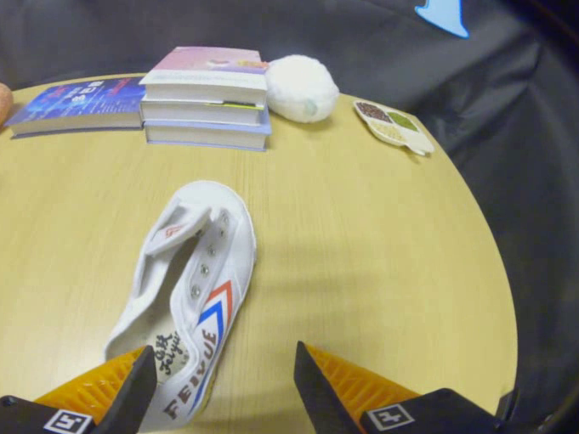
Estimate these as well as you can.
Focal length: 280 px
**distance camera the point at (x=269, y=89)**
391 millimeters

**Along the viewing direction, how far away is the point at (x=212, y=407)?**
164 millimeters

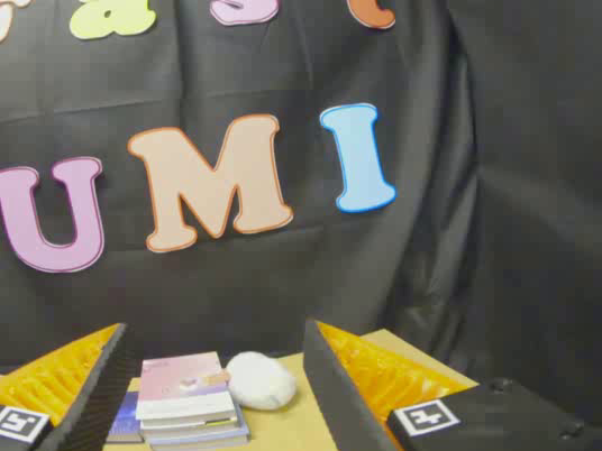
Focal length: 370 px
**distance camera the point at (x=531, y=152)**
861 millimeters

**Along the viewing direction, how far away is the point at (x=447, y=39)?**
965 millimeters

